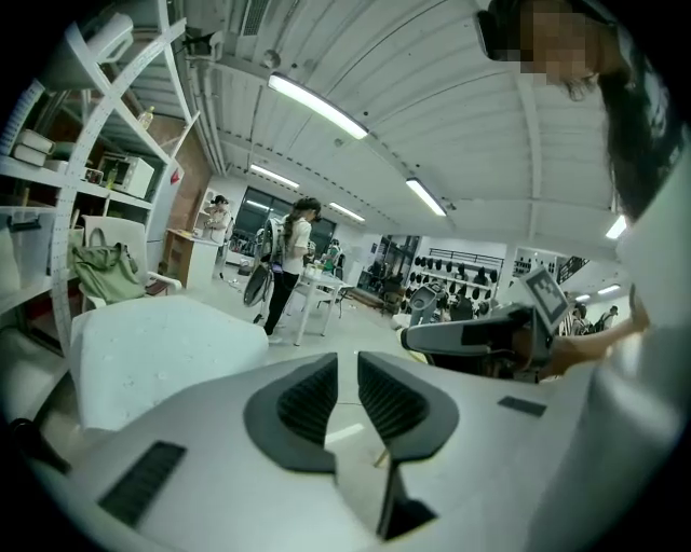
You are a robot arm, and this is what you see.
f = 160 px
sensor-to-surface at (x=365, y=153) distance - 232 cm
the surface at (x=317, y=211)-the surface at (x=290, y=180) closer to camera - The surface at (x=317, y=211)
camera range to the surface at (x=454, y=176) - 206 cm
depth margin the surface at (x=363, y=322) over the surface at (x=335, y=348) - 129 cm
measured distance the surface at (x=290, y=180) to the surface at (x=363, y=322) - 357 cm
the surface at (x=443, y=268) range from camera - 345 cm
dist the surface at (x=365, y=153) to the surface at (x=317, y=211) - 175 cm
